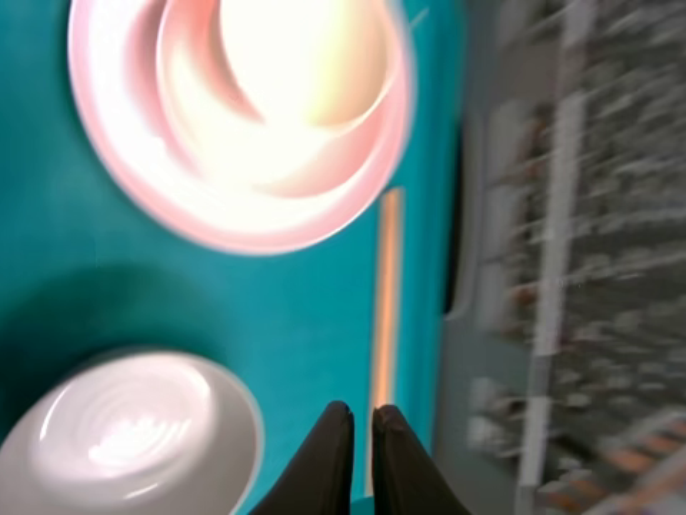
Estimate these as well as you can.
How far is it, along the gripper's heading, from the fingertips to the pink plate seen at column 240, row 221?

approx. 17.2 centimeters

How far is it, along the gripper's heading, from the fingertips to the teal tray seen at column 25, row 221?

approx. 13.3 centimeters

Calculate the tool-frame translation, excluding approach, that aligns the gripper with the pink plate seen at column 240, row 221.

left by 6.9 centimeters, down by 2.3 centimeters

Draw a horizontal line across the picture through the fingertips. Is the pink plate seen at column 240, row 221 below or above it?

above

